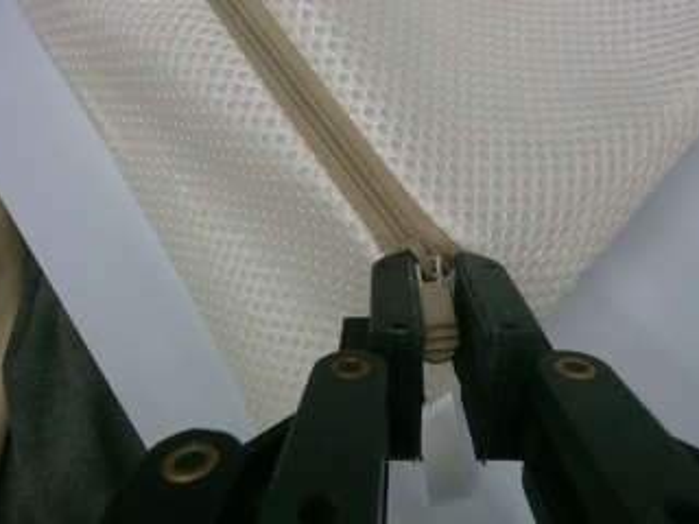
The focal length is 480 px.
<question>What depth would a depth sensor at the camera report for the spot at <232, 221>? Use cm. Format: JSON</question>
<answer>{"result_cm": 13.8}</answer>
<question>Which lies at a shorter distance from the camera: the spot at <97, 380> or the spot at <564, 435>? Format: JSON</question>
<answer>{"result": "spot at <564, 435>"}</answer>
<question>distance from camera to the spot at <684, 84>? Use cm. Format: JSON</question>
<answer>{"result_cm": 13.6}</answer>
